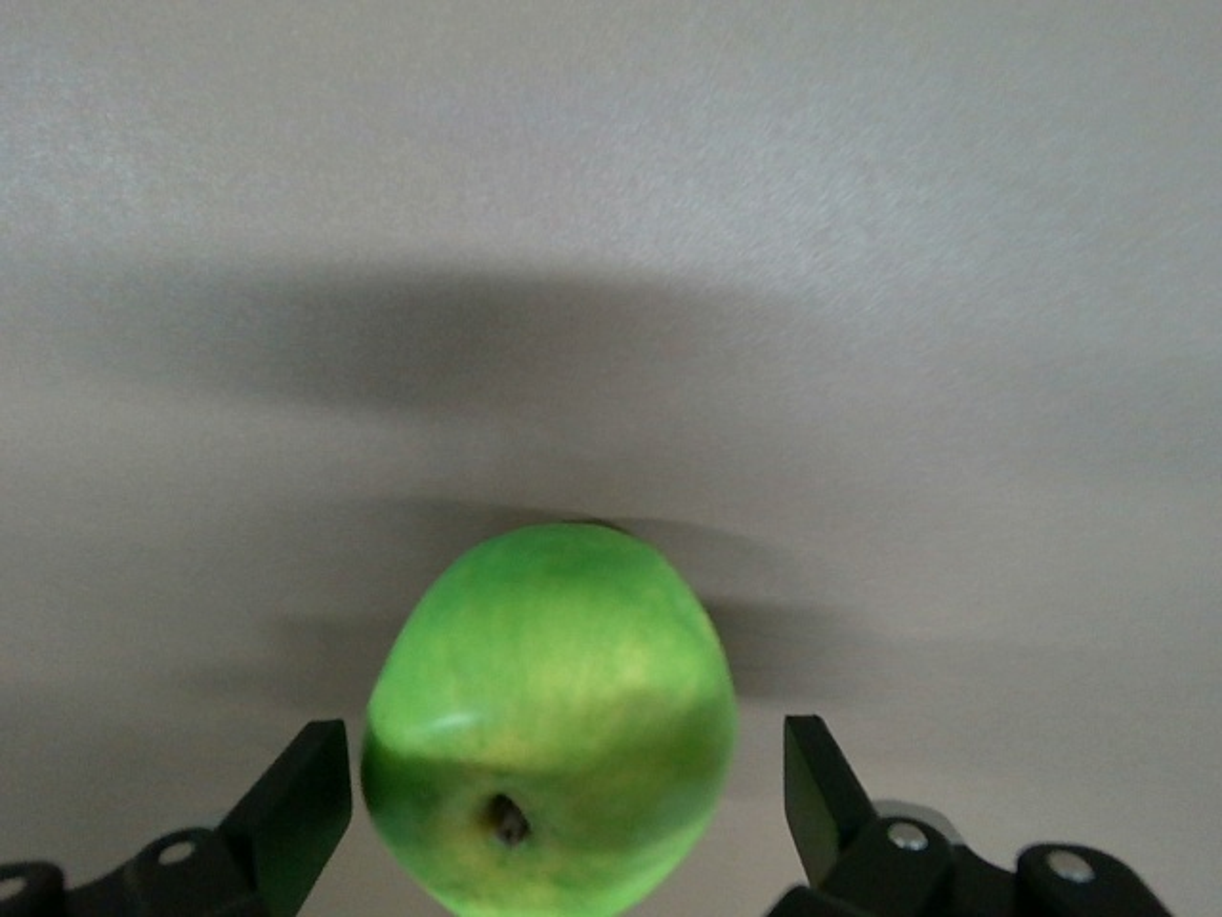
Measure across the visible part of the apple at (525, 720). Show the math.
True span ~ 7.3 cm
Endpoints: (369, 720), (736, 720)
Span in pixels = 736 - 369 = 367 px
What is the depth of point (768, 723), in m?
0.201
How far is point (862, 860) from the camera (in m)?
0.099
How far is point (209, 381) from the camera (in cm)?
18.1
